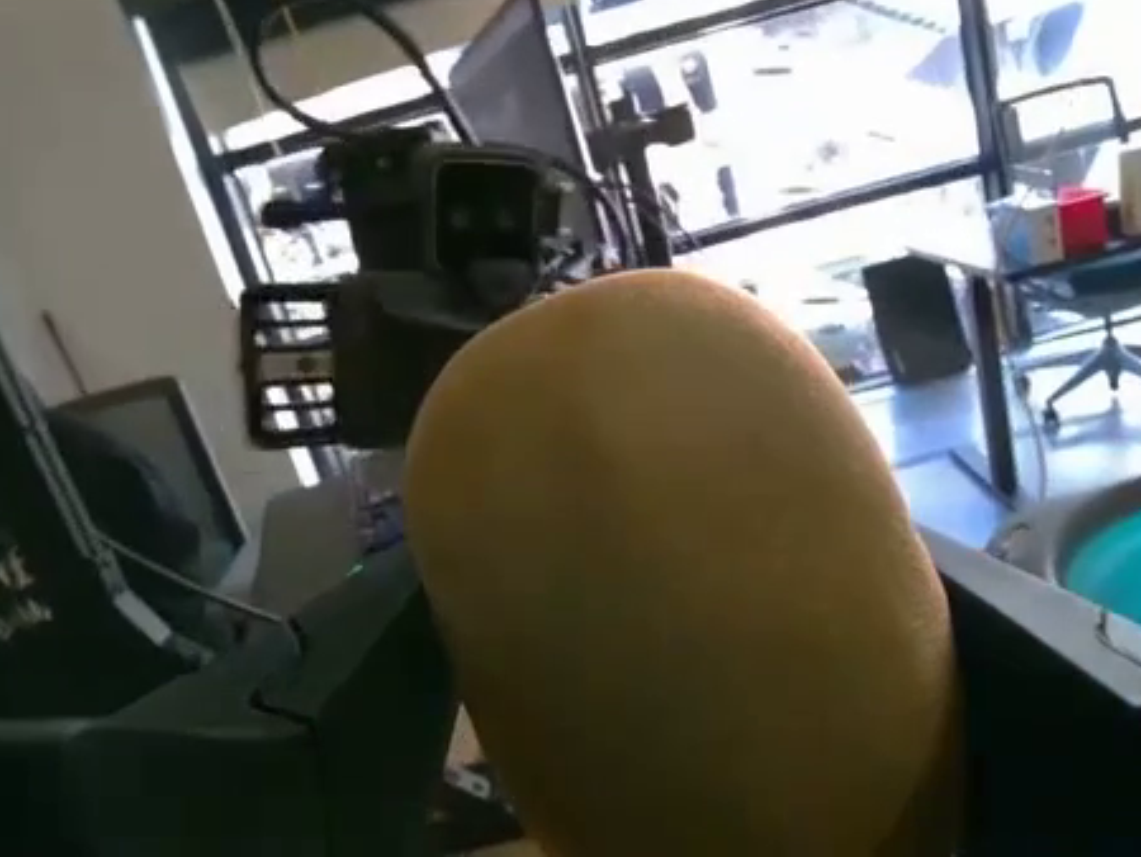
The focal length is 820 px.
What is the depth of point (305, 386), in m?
0.275
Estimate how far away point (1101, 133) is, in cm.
332.5
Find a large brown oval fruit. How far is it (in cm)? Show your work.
Pixel: (683, 586)
Opposite edges: (459, 676), (907, 520)
Apparent size = √((907 − 459)² + (676 − 520)²) = 474 px
Real size ≈ 4.5 cm
Depth = focal length × real size ÷ apparent size = 820 × 4.5 ÷ 474 = 7.8 cm
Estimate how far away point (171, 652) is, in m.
0.569
